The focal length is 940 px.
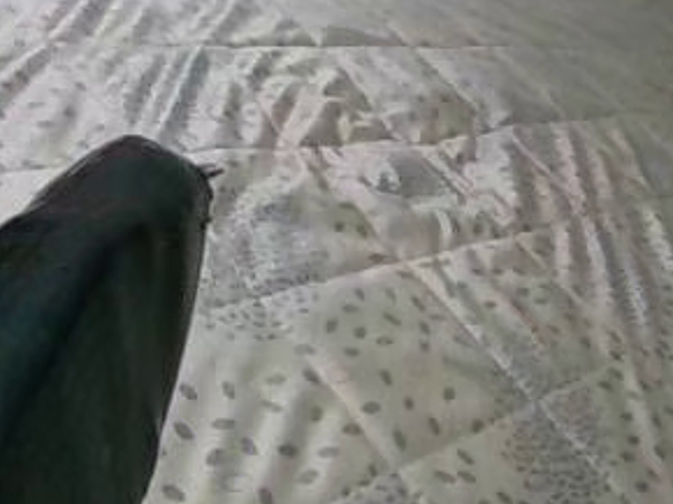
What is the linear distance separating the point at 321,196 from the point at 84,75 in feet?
0.435

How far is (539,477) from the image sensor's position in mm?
401

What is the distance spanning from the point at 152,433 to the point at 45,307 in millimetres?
29

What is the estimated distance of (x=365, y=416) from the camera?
387mm

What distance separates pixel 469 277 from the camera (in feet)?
1.609

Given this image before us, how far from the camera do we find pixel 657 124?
2.578ft

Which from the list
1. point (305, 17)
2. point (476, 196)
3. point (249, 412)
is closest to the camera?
point (249, 412)

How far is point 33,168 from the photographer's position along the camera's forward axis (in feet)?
1.356

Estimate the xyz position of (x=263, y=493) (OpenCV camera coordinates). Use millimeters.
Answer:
(-24, 83, 341)

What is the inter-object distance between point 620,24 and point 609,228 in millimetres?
447

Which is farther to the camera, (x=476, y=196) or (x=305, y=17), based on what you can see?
(x=305, y=17)

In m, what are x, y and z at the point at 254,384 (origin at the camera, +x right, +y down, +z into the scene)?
(-0.030, 0.050, 0.376)

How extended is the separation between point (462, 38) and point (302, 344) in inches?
16.08

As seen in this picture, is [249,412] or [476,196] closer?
[249,412]

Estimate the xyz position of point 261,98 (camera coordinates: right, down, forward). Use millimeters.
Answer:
(-41, -88, 536)

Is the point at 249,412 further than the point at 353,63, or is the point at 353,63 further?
the point at 353,63

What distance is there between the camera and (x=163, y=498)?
32.3 centimetres

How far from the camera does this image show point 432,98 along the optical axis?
0.629m

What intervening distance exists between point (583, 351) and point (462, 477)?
13.1 cm

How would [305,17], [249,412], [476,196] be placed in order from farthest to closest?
[305,17] → [476,196] → [249,412]

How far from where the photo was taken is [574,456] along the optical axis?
42.0 centimetres

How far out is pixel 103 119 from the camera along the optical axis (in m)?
0.459

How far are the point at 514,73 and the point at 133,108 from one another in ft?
1.169
